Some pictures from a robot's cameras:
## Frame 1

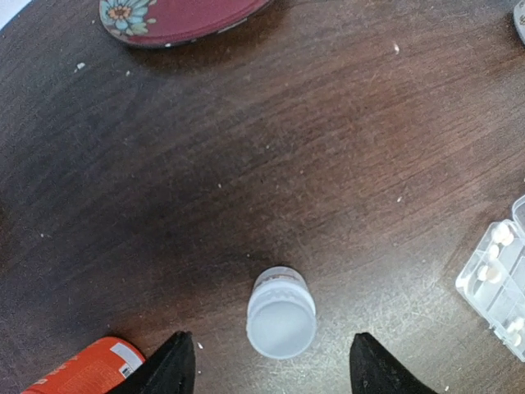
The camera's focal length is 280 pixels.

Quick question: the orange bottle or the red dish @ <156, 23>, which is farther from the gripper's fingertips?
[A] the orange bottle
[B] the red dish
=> B
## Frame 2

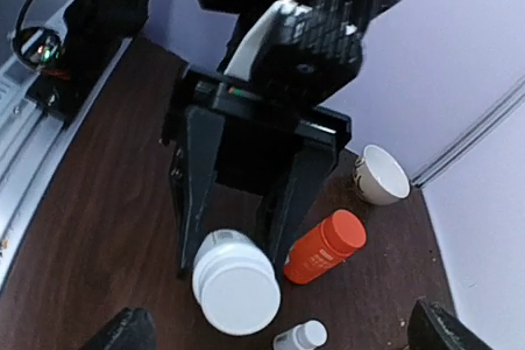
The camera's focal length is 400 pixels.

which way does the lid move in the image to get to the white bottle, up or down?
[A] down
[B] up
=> A
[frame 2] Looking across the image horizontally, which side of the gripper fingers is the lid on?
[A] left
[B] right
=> B
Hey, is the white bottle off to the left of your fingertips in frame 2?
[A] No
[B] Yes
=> A
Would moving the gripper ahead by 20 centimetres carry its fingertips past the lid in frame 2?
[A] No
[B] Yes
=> A
